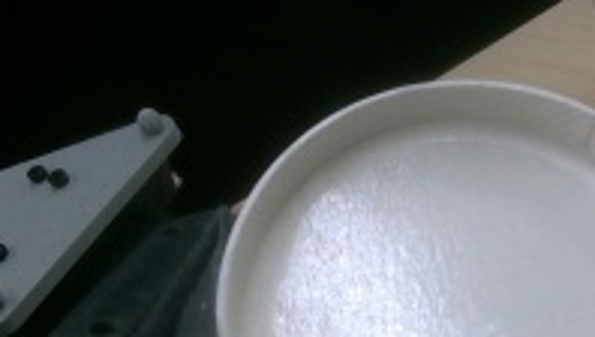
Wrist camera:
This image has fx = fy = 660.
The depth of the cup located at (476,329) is 76 mm.
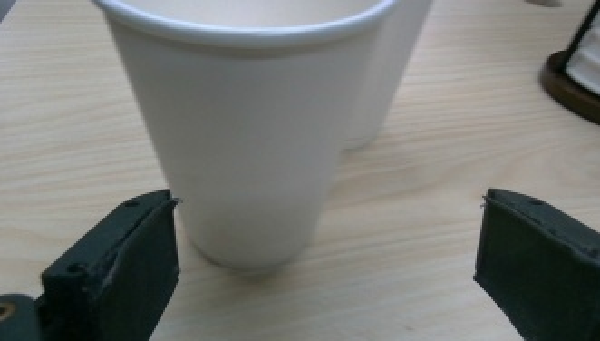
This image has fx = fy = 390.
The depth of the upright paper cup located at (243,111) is 100 mm.
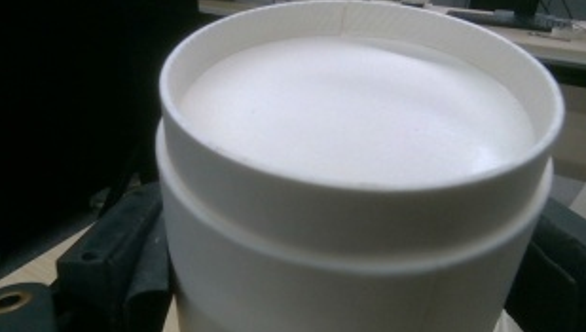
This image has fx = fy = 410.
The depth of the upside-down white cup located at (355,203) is 47 mm.
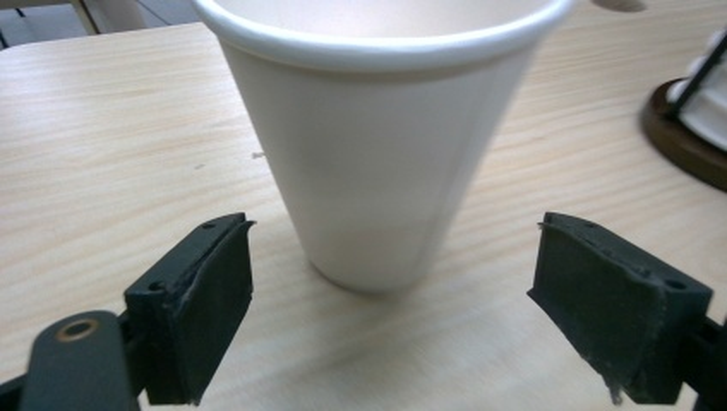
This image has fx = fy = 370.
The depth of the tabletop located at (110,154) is 206 mm.
